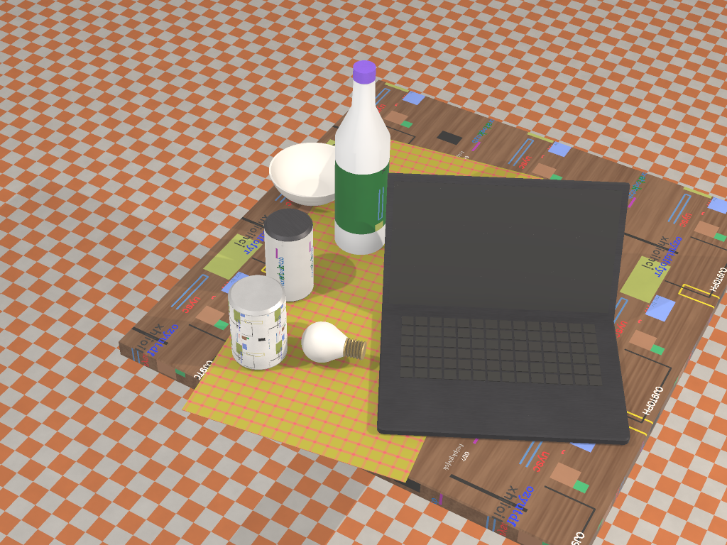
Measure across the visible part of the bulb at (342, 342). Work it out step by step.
Actual size ≈ 8.5 cm
Edge pixels: (301, 342), (365, 342)
Apparent size = 365 - 301 = 64 px
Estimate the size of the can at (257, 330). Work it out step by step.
Actual size ≈ 12.5 cm
Edge pixels: (256, 275), (259, 369)
Apparent size = √((259 - 256)² + (369 - 275)²) = 94 px
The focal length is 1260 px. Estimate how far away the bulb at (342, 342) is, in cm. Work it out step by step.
Distance from the camera = focal length · actual size / apparent size = 1260 · 8.5 / 64 = 167.3 cm
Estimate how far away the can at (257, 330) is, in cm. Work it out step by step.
Distance from the camera = focal length · actual size / apparent size = 1260 · 12.5 / 94 = 167.6 cm
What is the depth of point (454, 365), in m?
1.666
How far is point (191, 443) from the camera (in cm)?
236.3
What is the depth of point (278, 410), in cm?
162.2
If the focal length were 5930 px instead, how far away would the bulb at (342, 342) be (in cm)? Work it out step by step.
Distance from the camera = focal length · actual size / apparent size = 5930 · 8.5 / 64 = 787.6 cm
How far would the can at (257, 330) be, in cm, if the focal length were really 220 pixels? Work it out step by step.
Distance from the camera = focal length · actual size / apparent size = 220 · 12.5 / 94 = 29.3 cm
